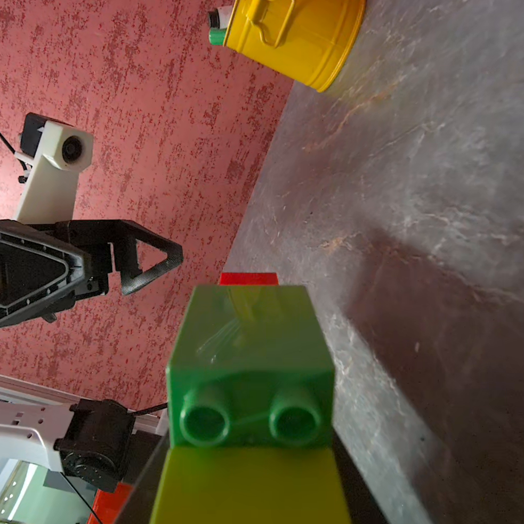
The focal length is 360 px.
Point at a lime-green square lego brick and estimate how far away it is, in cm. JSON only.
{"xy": [248, 506], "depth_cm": 5.8}
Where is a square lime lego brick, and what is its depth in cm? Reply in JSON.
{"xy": [251, 368], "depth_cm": 6.8}
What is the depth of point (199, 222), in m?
0.72
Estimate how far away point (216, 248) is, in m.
0.74
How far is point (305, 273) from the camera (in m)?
0.28
